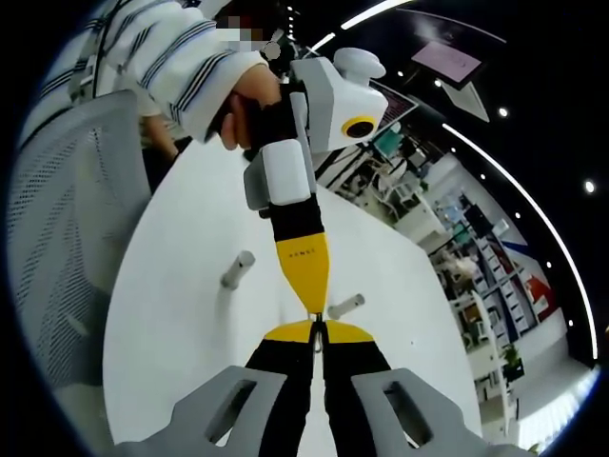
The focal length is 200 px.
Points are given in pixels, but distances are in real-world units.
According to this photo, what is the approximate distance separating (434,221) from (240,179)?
3489 mm

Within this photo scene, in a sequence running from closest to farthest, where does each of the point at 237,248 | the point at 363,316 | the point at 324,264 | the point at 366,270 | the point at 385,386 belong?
1. the point at 385,386
2. the point at 324,264
3. the point at 237,248
4. the point at 363,316
5. the point at 366,270

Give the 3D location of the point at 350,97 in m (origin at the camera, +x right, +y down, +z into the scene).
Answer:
(0.024, -0.088, 0.109)

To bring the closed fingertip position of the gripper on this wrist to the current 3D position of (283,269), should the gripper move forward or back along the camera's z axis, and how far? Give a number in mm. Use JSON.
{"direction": "back", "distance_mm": 24}

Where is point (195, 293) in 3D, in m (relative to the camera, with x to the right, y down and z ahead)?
(-0.141, 0.072, 0.202)

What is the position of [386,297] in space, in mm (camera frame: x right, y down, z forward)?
(183, 163, 471)

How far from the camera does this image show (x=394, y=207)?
12.316 feet

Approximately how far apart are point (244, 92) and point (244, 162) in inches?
13.61

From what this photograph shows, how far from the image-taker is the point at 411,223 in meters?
3.254

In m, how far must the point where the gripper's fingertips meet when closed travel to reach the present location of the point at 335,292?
0.247

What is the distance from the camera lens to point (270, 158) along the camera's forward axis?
0.090m

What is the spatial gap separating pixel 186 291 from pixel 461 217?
473.7cm

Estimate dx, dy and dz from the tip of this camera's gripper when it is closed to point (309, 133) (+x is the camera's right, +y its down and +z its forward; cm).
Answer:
(-0.8, -13.7, 1.5)

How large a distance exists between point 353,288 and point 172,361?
35.3cm

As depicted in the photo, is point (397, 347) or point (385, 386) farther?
point (397, 347)

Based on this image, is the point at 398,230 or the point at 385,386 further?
the point at 398,230

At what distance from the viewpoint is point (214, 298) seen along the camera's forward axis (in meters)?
0.216

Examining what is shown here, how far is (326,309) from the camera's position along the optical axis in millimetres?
324

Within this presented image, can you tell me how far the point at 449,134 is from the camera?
440.5 cm

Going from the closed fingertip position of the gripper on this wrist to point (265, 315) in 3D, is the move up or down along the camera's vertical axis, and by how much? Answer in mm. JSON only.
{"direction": "down", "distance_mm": 48}

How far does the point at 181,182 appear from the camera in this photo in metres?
0.278

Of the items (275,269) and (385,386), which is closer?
(385,386)

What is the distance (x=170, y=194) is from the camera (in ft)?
0.825

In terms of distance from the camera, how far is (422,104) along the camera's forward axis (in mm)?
1456

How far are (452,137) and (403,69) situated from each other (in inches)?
100.58

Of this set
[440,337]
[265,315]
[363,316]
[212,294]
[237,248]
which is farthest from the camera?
[440,337]

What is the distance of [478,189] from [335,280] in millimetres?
5964
